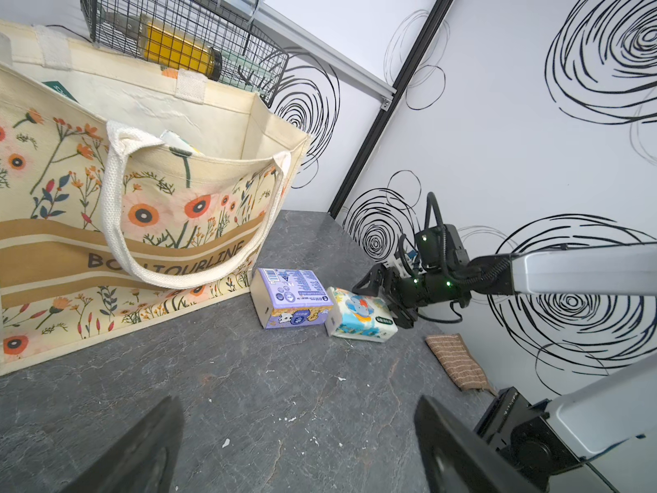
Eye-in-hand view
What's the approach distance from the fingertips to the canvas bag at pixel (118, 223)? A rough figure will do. Roughly 0.15 meters
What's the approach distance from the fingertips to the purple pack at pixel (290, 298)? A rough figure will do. Roughly 0.34 meters
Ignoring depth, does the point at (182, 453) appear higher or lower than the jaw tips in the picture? Lower
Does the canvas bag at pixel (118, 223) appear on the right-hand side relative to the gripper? No
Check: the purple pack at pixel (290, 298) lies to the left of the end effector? Yes
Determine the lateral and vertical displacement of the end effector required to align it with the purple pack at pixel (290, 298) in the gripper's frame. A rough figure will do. 0.02 meters left / 0.21 meters down
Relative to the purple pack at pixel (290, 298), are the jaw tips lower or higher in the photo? Lower
